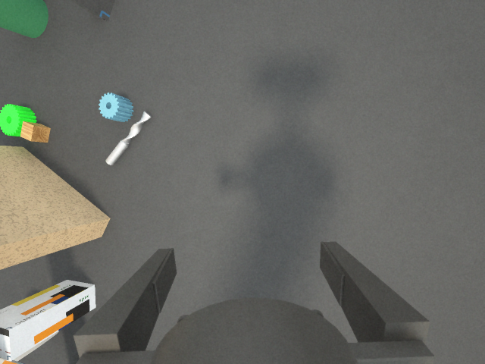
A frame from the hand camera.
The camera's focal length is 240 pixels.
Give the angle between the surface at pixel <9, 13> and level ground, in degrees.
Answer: 84°
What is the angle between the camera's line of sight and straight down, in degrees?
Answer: 18°
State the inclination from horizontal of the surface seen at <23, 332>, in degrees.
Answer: 90°
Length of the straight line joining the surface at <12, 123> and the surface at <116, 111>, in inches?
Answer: 6.7 inches
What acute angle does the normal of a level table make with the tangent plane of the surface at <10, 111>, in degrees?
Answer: 90°
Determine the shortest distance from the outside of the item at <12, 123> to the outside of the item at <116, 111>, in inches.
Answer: 5.2 inches
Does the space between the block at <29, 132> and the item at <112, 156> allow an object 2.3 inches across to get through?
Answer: yes
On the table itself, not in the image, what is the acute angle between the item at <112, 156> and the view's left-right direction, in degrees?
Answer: 44°
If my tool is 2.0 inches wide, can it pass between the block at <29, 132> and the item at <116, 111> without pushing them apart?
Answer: yes
